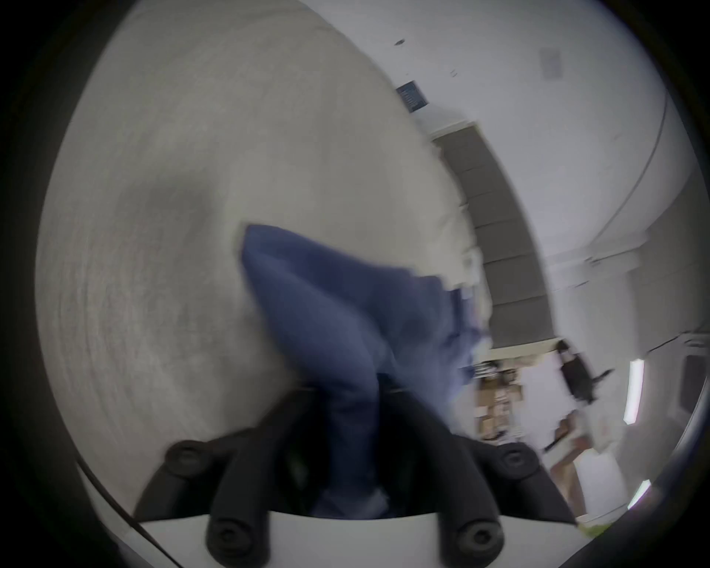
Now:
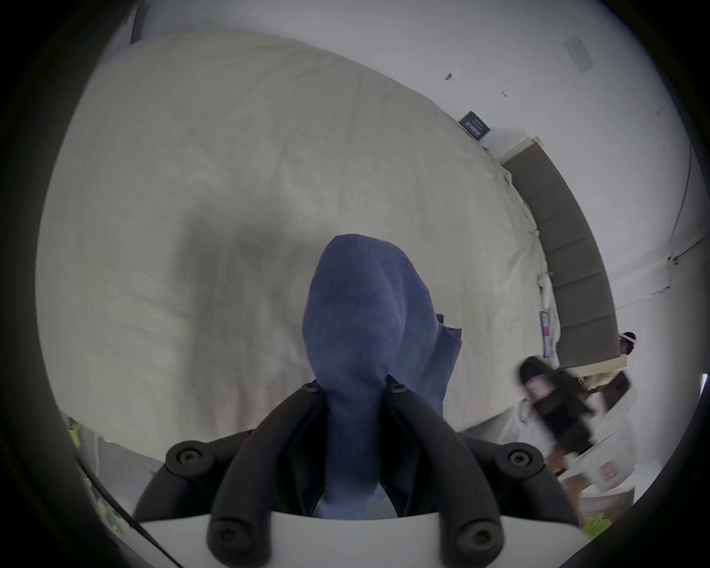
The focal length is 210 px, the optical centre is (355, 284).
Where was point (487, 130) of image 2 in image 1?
[424, 103]
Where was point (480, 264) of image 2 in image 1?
[404, 199]
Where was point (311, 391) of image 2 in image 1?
on the gripper
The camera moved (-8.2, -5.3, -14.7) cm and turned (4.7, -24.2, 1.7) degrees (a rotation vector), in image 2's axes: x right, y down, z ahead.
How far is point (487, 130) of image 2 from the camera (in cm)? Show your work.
Match in image 1: (424, 103)
Lens distortion: too large to triangulate
Depth: about 79.6 cm
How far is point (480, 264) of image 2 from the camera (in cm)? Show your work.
Match in image 1: (404, 199)
Lens distortion: too large to triangulate
Depth: about 35.4 cm
